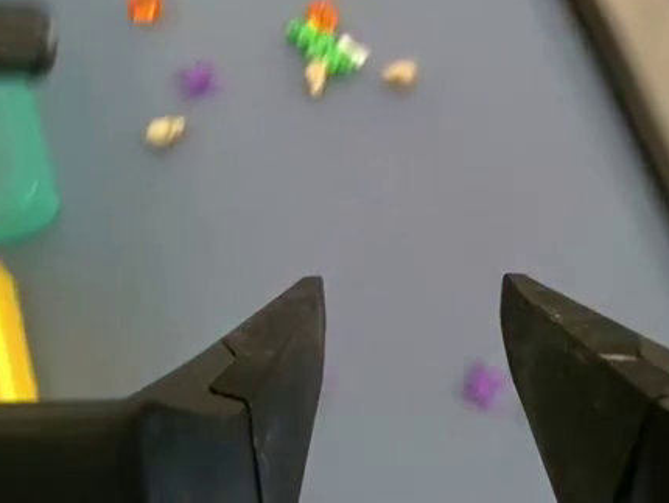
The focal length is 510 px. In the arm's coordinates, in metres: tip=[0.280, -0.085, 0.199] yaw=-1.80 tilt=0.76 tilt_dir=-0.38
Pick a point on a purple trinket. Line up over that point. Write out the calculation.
Purple trinket: pixel (483, 386)
Spot straight below the gripper: (333, 384)
Error right in the picture ≈ 0.091 m
Error up in the picture ≈ -0.001 m
Picture right, in the arm's axes = (cos(yaw), sin(yaw)) = (cos(-1.80), sin(-1.80)) = (-0.227, -0.974)
Picture up, in the arm's axes = (-sin(yaw), cos(yaw)) = (0.974, -0.227)
Move = error right · picture right + error up · picture up = 0.091 · (-0.227, -0.974) + (-0.001) · (0.974, -0.227) = (-0.022, -0.088) m
Goal = tip + move = (0.280, -0.085) + (-0.022, -0.088) = (0.258, -0.173) m
Distance to move = √((-0.022)² + (-0.088)²) = 0.091 m
Lined up to begin with (within 0.02 m)? 0.091 ≥ 0.02, so no
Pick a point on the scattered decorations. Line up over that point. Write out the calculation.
Scattered decorations: pixel (325, 38)
Spot straight below the gripper: (333, 384)
Error right in the picture ≈ -0.012 m
Error up in the picture ≈ 0.235 m
Picture right, in the arm's axes = (cos(yaw), sin(yaw)) = (cos(-1.80), sin(-1.80)) = (-0.227, -0.974)
Picture up, in the arm's axes = (-sin(yaw), cos(yaw)) = (0.974, -0.227)
Move = error right · picture right + error up · picture up = -0.012 · (-0.227, -0.974) + 0.235 · (0.974, -0.227) = (0.232, -0.042) m
Goal = tip + move = (0.280, -0.085) + (0.232, -0.042) = (0.512, -0.127) m
Distance to move = √(0.232² + (-0.042)²) = 0.236 m
Lined up to begin with (within 0.02 m)? 0.236 ≥ 0.02, so no
